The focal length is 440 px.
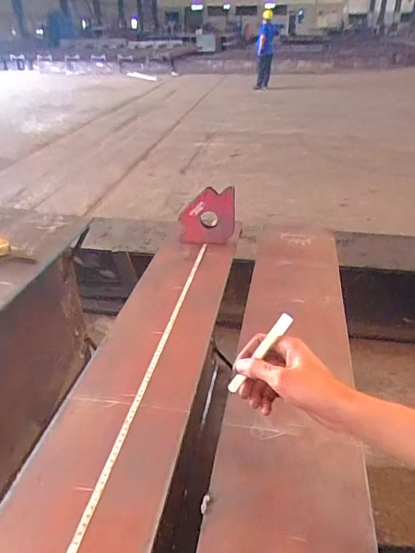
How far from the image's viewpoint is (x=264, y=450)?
55.0 cm

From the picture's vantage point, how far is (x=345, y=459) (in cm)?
54.4

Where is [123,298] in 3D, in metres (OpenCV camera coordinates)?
(-0.480, 0.128, 2.500)

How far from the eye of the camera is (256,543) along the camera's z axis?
0.450 m

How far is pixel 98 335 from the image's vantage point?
215.6 cm

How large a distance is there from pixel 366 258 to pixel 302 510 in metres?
1.658

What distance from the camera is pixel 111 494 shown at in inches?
19.68

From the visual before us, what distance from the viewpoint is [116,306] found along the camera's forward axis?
94.86 inches

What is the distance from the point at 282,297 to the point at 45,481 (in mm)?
557

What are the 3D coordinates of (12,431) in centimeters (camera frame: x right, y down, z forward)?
(-50.1, 40.0, 113.2)

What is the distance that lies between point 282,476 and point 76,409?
289 mm

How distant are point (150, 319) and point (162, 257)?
0.240 metres

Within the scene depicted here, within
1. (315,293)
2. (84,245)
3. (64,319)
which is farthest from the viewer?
(84,245)

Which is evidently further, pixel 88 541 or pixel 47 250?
pixel 47 250

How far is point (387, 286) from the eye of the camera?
1.712 meters

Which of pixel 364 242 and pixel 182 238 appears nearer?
pixel 182 238

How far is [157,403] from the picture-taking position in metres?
0.615

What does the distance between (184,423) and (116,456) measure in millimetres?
99

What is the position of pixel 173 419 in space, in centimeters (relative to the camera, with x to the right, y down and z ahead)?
(-4.6, 19.4, 59.6)

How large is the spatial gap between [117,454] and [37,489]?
0.316 feet

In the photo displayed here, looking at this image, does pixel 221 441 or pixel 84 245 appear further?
pixel 84 245

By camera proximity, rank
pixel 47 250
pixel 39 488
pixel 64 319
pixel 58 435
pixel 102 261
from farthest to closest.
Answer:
pixel 102 261, pixel 64 319, pixel 47 250, pixel 58 435, pixel 39 488

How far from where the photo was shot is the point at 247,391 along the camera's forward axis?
0.494 meters
